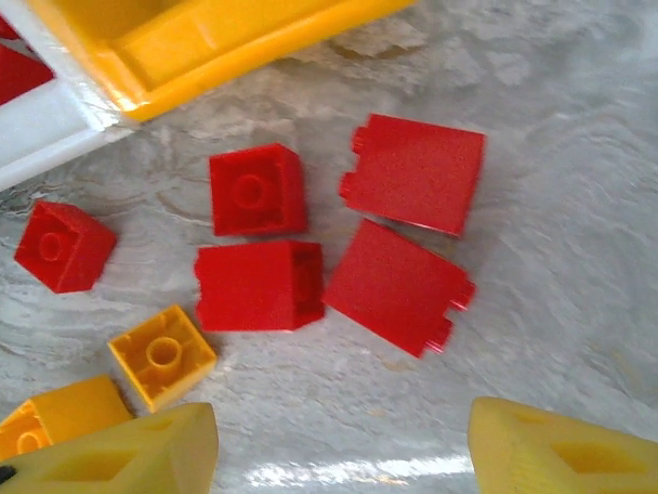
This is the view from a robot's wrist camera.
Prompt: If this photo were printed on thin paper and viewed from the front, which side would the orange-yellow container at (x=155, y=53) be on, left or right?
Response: Left.

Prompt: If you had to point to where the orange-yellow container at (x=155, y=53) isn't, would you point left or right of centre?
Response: Right.

